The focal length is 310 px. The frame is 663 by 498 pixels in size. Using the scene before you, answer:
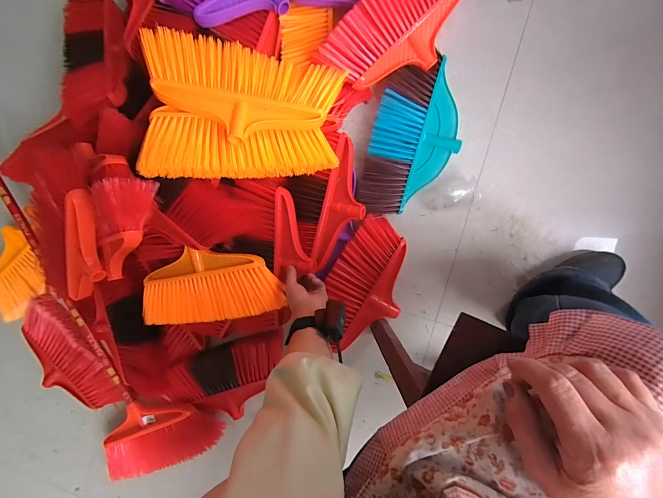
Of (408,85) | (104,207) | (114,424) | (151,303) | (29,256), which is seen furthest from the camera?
(114,424)

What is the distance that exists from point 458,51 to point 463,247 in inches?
17.65

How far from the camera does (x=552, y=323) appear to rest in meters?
0.33

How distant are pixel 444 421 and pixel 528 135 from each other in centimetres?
66.9

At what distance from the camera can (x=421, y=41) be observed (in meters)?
0.66

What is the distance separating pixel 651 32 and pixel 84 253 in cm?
128.5

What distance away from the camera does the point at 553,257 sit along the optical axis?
69.9 centimetres

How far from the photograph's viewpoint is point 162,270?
0.74 m

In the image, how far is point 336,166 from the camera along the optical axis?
0.66 m

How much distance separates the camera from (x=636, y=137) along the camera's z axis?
71.0 centimetres

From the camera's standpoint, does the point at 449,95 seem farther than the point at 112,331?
No

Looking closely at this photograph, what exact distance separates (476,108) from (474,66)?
0.09m

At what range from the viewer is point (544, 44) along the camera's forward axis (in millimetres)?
699

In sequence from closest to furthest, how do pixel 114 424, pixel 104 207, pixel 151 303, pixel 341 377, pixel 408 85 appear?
pixel 341 377 → pixel 104 207 → pixel 408 85 → pixel 151 303 → pixel 114 424

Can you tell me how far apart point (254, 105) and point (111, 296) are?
0.60 metres

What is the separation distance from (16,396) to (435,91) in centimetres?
157.9

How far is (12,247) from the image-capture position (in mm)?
867

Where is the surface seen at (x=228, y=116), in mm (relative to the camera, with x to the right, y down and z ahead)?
(-196, -253, 594)

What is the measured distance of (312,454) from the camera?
256 mm

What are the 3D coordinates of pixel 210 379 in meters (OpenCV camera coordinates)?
(-0.315, 0.340, 0.814)

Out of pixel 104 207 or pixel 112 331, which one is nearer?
pixel 104 207

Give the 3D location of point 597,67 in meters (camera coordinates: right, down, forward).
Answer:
(0.595, -0.406, 0.699)

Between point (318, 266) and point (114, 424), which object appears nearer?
point (318, 266)
